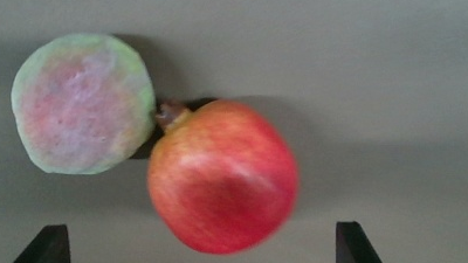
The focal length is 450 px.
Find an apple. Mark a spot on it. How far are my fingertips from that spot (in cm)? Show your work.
Where the fingertips would meet: at (203, 233), depth ≈ 16.4 cm
Apple: at (222, 178), depth ≈ 21.9 cm
Ahead = object depth - fingertip depth = 21.9 - 16.4 = 5.5 cm
Right of the fingertips ≈ 0.6 cm
Down from the fingertips ≈ -0.7 cm
Distance = √(ahead² + right² + down²) = √(5.5² + 0.6² + (-0.7)²) = 5.6 cm
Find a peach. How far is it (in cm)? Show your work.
Pixel: (82, 102)
Opposite edges: (15, 122), (152, 86)
Apparent size = √((152 - 15)² + (122 - 86)²) = 142 px
True size ≈ 7.1 cm
Distance from the camera = focal length · true size / apparent size = 450 · 7.1 / 142 = 22.5 cm
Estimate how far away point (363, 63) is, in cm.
26.2
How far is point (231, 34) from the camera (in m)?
0.265
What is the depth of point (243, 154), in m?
0.222
